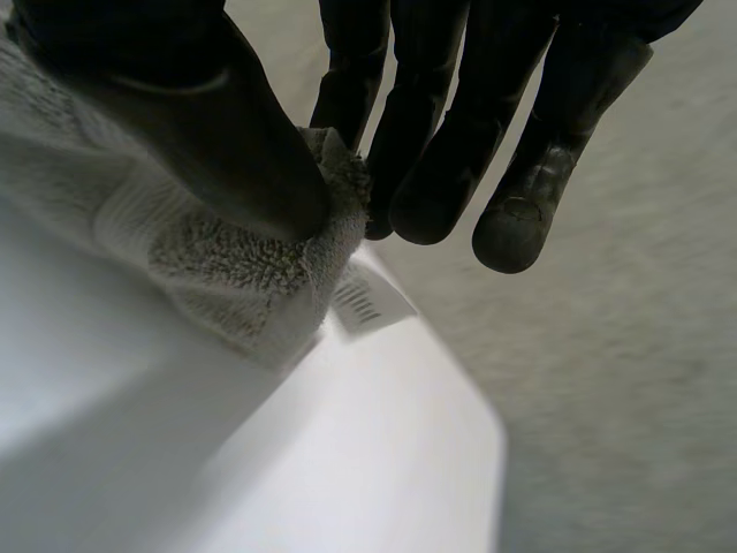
For my depth test, please say which of point (x=697, y=288) and point (x=38, y=312) is the farther object.
The more distant is point (x=697, y=288).
Which is at a greater distance from the camera, point (x=441, y=287) or point (x=108, y=523)?
The farther one is point (x=441, y=287).
Find the distance between point (x=630, y=353) and the camera.
I'd say 64 cm.
Find the real distance, not the image one, between point (x=108, y=523) and point (x=630, y=353).
Best guess: 65 cm.
How far off is point (x=545, y=470) from whoever took this picture?
Estimated at 72 cm.
